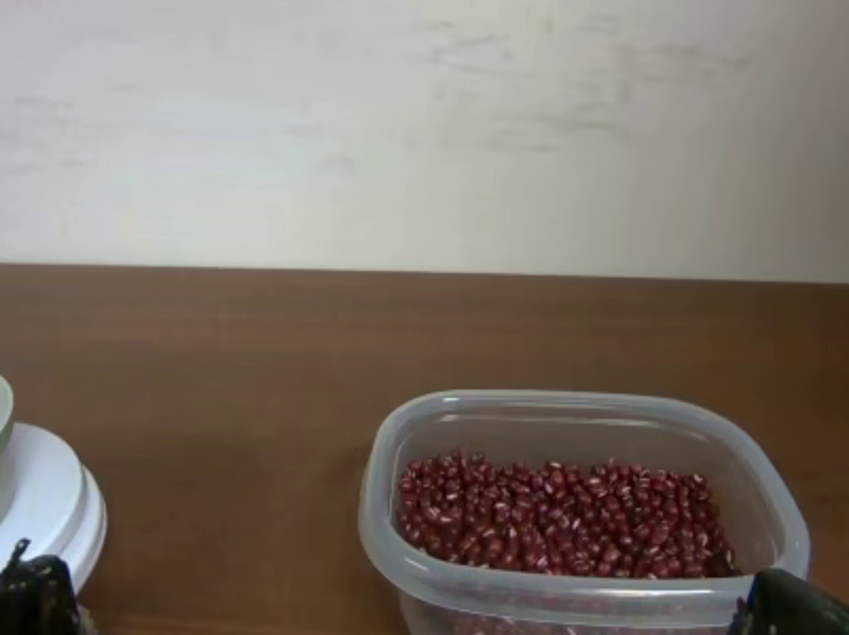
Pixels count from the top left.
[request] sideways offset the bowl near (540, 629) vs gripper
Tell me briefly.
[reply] Just about 43 millimeters right.
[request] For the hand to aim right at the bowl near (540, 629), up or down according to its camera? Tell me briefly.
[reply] Direction: down.
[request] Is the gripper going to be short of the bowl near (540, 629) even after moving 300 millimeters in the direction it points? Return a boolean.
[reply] False
